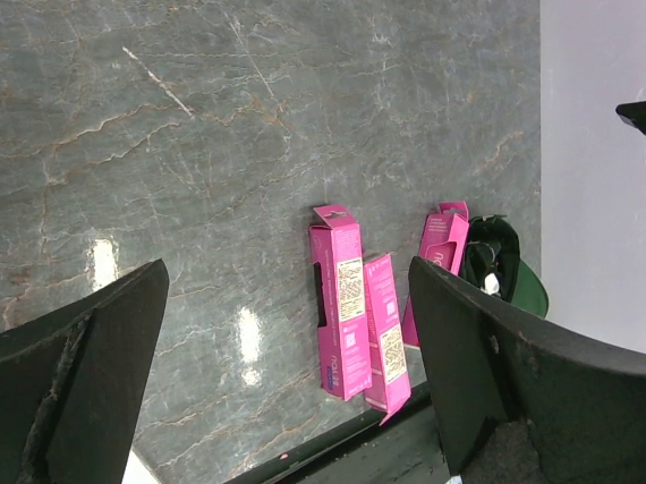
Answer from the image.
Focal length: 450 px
<question>will need to grip the box at (337, 234), how wide is it
Answer in metres. No need to be exact.</question>
<answer>Looks like 0.04m.</answer>
<question>The length of the box at (337, 234) is what? Answer in metres. No need to be exact.</question>
<answer>It's 0.18m long.</answer>
<question>If I'm looking through this camera, how far away is the box at (337, 234)? Answer in metres. No need to be exact.</question>
<answer>The box at (337, 234) sits about 0.39m away.</answer>
